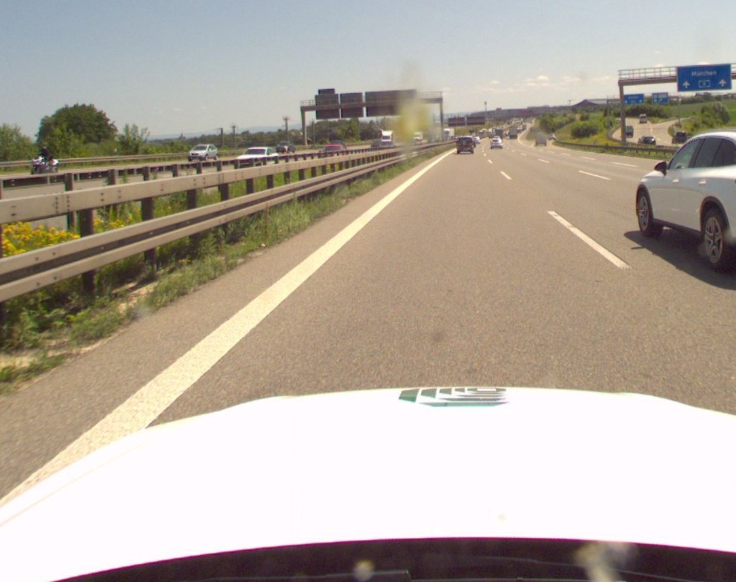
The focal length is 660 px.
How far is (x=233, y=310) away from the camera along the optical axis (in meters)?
6.50

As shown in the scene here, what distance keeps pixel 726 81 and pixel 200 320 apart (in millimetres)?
66392

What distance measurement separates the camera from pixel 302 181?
51.4 feet

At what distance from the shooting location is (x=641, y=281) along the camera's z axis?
708 cm

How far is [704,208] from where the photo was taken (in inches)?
295

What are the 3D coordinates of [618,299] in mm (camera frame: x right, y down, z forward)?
(2416, 92, 6235)

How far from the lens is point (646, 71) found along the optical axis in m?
59.7

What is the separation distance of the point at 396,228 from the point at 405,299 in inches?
216

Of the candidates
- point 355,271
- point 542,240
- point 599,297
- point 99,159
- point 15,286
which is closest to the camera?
point 15,286

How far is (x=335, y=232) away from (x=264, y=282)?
401cm

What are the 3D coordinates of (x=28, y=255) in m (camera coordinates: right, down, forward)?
(-2.60, -0.32, 5.52)

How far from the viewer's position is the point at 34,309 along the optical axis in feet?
21.7

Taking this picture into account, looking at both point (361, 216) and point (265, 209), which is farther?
point (361, 216)

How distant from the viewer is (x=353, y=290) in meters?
7.16

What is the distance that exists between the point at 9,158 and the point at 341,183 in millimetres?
39195

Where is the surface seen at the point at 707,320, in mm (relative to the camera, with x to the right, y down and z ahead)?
(2869, 259, 5448)

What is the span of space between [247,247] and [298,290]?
2714 mm

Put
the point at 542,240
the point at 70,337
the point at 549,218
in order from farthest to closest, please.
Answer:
the point at 549,218 → the point at 542,240 → the point at 70,337

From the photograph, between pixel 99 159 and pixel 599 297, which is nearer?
pixel 599 297

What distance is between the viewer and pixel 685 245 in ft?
28.5

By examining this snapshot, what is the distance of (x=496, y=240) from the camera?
10.3m

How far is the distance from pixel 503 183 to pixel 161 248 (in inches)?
638

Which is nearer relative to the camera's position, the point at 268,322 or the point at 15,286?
the point at 15,286
